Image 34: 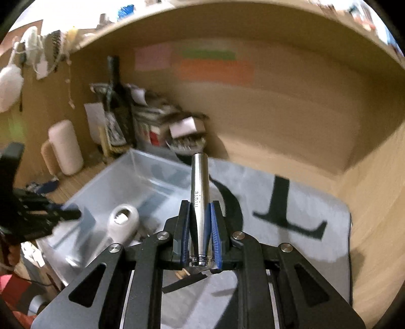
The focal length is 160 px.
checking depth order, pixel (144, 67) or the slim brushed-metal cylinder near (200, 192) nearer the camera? the slim brushed-metal cylinder near (200, 192)
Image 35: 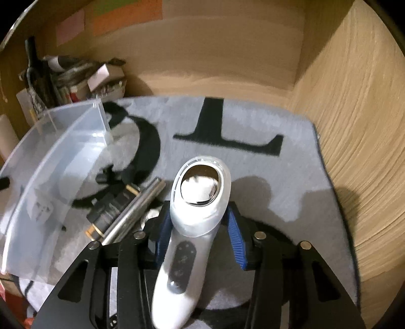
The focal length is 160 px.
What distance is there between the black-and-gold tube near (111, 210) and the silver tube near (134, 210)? 2.7 centimetres
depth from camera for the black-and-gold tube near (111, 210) 14.3 centimetres
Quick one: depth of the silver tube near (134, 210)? 14.4 centimetres
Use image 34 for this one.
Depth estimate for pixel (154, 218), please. 26.3 centimetres
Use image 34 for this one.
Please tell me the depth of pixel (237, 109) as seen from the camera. 37.8 centimetres
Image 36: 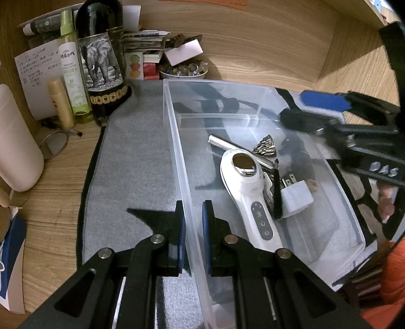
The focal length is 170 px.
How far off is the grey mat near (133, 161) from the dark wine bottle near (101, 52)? 15.5 centimetres
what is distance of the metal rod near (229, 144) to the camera 23.2 centimetres
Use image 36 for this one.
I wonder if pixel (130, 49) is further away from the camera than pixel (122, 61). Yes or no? yes
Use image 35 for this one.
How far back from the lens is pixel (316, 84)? 19.8 centimetres
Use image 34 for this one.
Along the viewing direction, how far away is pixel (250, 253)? 6.4 centimetres
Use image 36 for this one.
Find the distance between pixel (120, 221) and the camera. 15.8 centimetres
